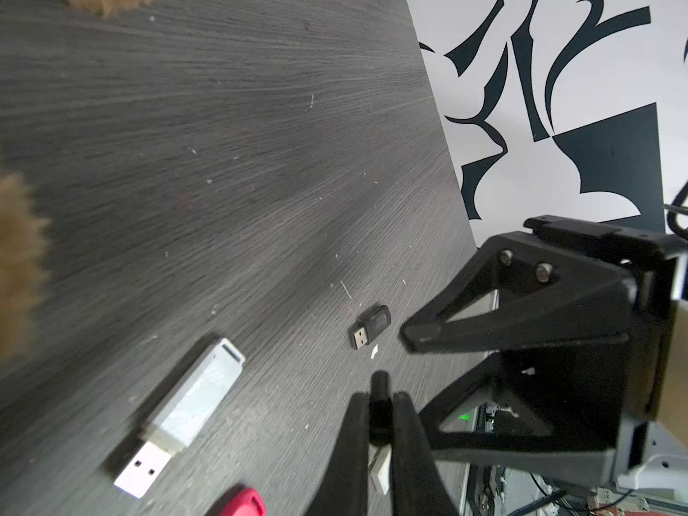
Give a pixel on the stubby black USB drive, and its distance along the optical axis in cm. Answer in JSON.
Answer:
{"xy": [371, 332], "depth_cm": 22.9}

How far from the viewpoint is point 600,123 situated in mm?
418

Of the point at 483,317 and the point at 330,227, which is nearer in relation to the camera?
the point at 483,317

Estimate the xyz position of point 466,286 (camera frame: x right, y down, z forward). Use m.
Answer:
(0.057, 0.012, 0.127)

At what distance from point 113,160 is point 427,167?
0.361 meters

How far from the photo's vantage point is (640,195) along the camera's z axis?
42.7 centimetres

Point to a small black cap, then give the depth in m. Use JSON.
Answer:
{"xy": [378, 387], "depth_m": 0.090}

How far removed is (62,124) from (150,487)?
5.01 inches

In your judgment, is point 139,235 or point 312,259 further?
point 312,259

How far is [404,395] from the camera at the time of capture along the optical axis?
0.090 m

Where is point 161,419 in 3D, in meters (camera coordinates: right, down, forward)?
(-0.066, 0.056, 0.116)

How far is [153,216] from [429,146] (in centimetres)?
38.8

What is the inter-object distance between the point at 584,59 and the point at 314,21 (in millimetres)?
441

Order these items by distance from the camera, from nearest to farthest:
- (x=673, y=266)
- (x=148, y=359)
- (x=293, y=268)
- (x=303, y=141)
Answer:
(x=673, y=266), (x=148, y=359), (x=293, y=268), (x=303, y=141)

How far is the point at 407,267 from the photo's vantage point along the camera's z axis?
0.309 meters

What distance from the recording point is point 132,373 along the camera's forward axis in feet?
0.389

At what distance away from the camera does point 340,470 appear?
0.065 m

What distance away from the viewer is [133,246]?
12.4cm

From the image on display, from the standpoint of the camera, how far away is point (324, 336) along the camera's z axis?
7.82 inches
